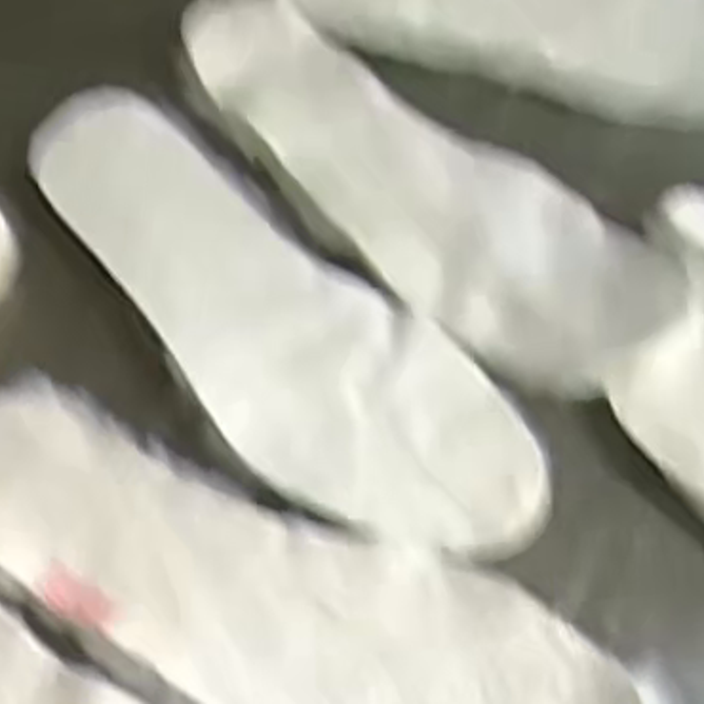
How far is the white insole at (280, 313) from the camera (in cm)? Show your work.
Opposite edges: (29, 151), (530, 545)
True size ≈ 26.0 cm
Apparent size = √((530 - 29)² + (545 - 151)²) = 637 px
Focal length ≈ 1230 px
Depth = focal length × true size / apparent size = 1230 × 26.0 / 637 = 50.2 cm
